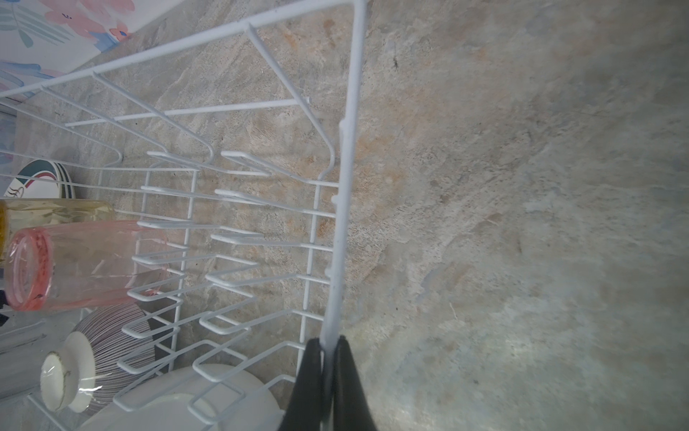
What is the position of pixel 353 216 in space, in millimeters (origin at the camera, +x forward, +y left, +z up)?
(209, -23, 0)

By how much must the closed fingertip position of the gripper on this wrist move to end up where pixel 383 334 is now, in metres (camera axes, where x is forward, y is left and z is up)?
(0.098, -0.047, -0.038)

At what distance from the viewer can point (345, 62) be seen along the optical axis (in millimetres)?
222

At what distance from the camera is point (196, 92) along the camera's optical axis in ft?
0.982

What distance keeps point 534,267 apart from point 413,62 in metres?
0.167

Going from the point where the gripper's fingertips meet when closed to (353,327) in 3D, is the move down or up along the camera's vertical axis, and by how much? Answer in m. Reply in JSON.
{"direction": "down", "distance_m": 0.037}

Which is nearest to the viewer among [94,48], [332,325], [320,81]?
[332,325]

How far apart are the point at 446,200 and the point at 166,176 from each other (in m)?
0.325

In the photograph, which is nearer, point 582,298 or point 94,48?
point 582,298

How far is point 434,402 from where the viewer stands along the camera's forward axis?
0.175 meters

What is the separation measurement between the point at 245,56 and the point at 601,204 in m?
0.329

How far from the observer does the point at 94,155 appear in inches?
15.16

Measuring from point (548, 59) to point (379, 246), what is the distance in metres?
0.165

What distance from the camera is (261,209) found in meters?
0.248

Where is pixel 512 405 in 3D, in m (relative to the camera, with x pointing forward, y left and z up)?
(0.157, -0.122, -0.115)

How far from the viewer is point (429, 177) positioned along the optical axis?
0.186 meters

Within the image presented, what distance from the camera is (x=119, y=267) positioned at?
250 millimetres

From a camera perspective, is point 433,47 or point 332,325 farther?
point 433,47

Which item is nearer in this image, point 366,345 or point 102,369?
point 366,345

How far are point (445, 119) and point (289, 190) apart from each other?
144 millimetres

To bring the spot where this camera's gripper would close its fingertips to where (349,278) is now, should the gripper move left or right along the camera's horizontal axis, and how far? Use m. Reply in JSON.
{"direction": "right", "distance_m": 0.021}

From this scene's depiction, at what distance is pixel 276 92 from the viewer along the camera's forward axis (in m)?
0.251

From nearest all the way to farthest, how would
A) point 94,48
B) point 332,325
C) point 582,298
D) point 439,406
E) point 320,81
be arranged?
point 332,325
point 582,298
point 439,406
point 320,81
point 94,48

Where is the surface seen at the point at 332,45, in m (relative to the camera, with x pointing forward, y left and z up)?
(0.228, -0.006, 0.150)

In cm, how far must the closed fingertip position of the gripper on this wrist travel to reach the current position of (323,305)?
12.2

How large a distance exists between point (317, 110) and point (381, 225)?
119mm

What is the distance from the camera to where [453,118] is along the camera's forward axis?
0.182 metres
